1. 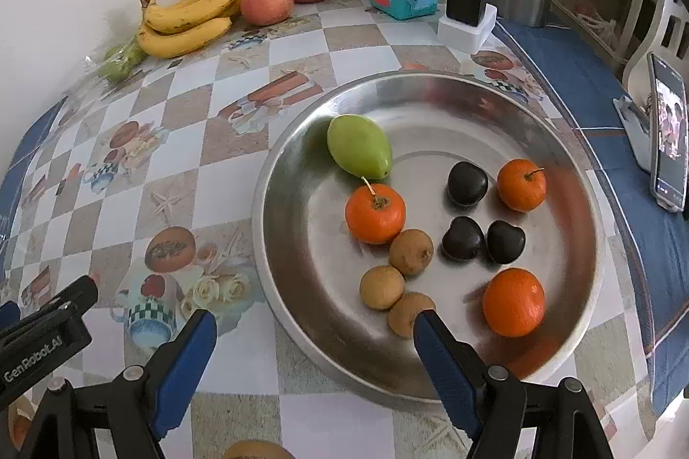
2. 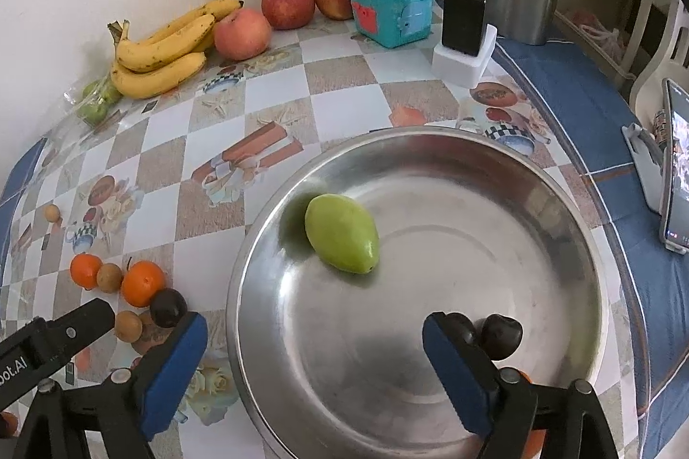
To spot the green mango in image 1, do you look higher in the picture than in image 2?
yes
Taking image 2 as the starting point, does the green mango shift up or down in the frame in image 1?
up
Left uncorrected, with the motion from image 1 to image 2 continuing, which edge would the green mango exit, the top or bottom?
bottom
